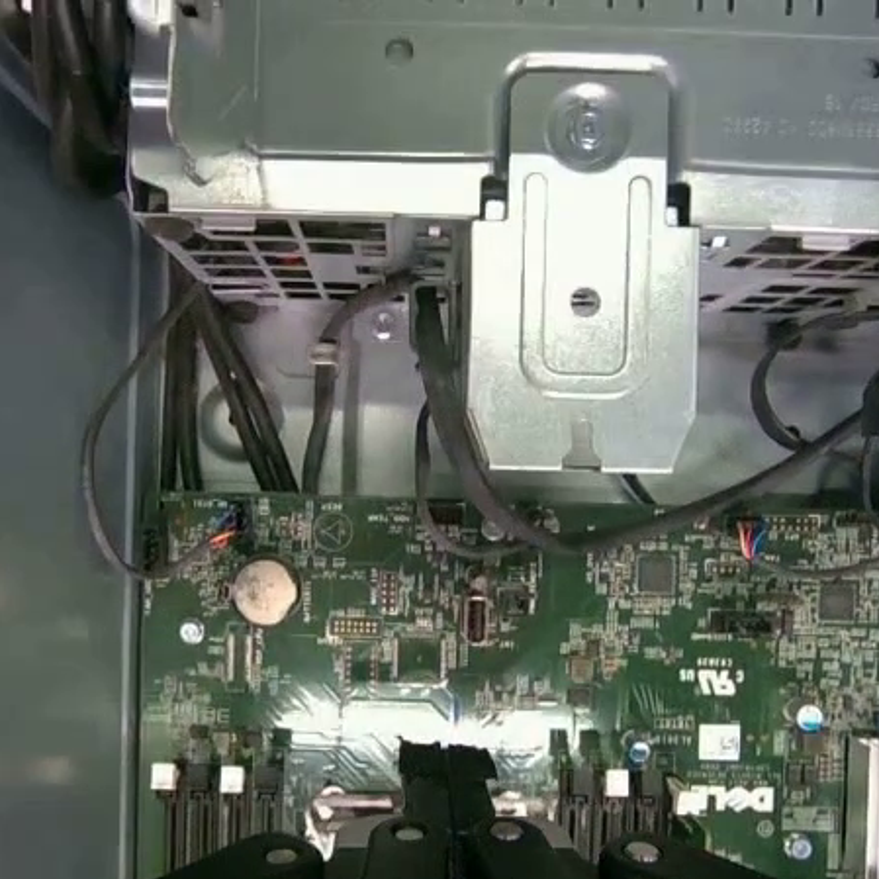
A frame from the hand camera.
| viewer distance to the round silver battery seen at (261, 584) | 241 mm. |
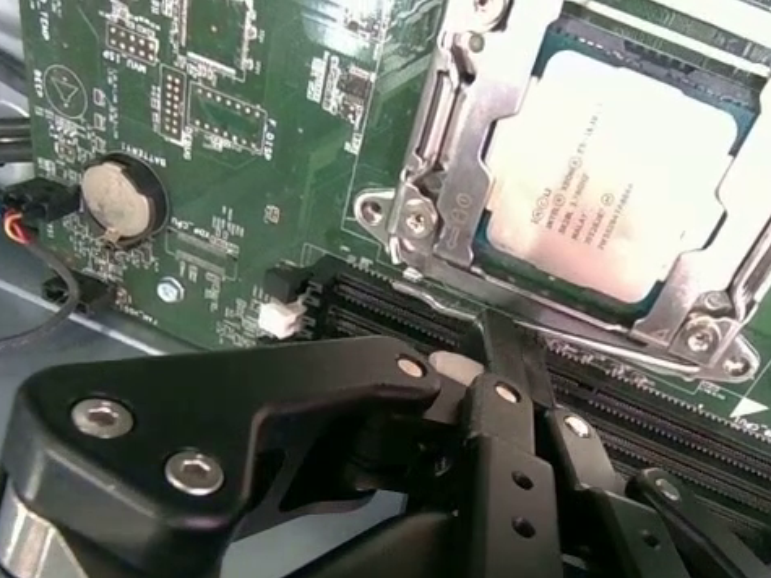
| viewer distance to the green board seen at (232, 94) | 150 mm. |
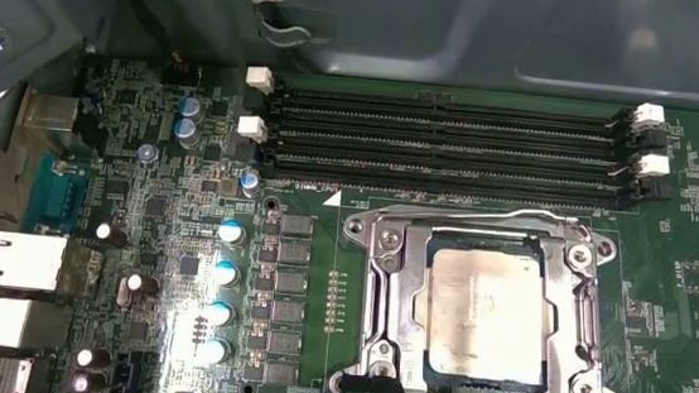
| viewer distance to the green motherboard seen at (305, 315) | 179 mm. |
